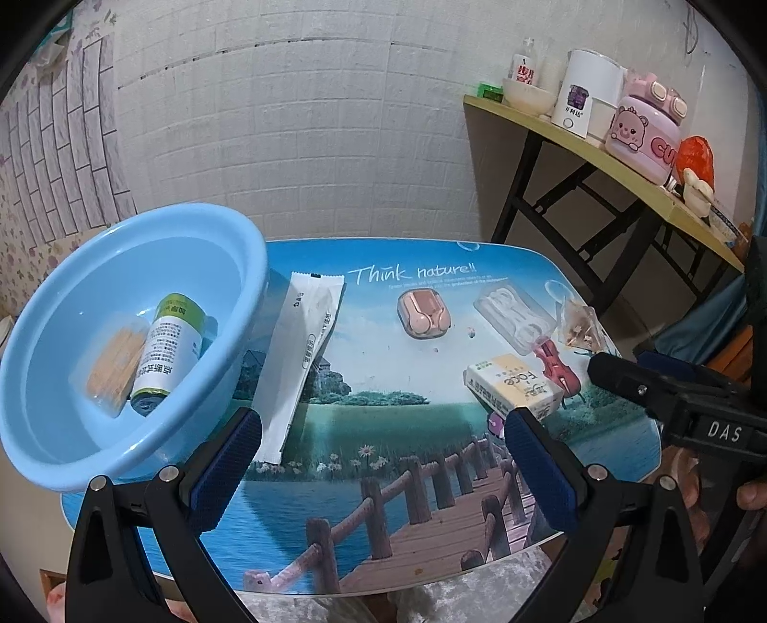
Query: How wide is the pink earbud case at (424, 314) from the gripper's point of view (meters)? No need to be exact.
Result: About 0.04 m.
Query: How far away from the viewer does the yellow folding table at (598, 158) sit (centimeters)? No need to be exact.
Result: About 26 cm.
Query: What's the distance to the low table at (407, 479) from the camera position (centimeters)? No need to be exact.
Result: About 17 cm.
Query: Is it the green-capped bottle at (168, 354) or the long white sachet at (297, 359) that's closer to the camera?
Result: The green-capped bottle.
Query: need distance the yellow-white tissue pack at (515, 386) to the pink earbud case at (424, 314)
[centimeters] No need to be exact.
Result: About 10 cm.
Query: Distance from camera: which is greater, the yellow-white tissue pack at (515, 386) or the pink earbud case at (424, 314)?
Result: The pink earbud case.
